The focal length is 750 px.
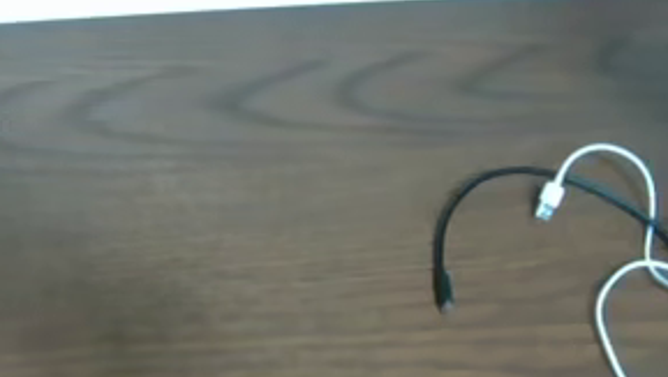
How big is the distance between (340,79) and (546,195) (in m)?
0.179

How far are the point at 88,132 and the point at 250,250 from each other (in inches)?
5.78

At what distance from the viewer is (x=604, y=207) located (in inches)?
23.24

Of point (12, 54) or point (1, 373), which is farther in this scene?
point (12, 54)

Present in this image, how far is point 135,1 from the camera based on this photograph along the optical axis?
0.602 m

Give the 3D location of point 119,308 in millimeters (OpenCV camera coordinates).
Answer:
(-133, 74, 449)

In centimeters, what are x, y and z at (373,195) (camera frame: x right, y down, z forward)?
(2.6, 0.6, 54.8)

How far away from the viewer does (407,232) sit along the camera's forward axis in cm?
53.5

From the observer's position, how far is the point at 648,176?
61.9 cm

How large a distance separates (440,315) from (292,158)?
15.5cm

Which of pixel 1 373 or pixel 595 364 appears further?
pixel 595 364

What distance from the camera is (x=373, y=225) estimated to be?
1.746ft

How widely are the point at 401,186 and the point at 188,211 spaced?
0.157 meters

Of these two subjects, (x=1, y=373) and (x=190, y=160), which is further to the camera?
(x=190, y=160)

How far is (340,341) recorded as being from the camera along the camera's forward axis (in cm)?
47.1

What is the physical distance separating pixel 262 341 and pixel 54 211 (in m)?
0.163

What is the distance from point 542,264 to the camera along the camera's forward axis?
0.543 m

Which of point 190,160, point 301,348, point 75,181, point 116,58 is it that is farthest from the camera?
point 116,58

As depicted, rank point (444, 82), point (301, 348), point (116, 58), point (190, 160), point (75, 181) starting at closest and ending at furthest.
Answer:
1. point (301, 348)
2. point (75, 181)
3. point (190, 160)
4. point (116, 58)
5. point (444, 82)

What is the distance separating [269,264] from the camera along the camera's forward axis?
1.617ft

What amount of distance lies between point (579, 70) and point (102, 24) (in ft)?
1.306

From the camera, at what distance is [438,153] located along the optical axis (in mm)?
587

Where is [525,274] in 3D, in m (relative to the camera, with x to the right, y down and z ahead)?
(0.131, 0.060, 0.536)
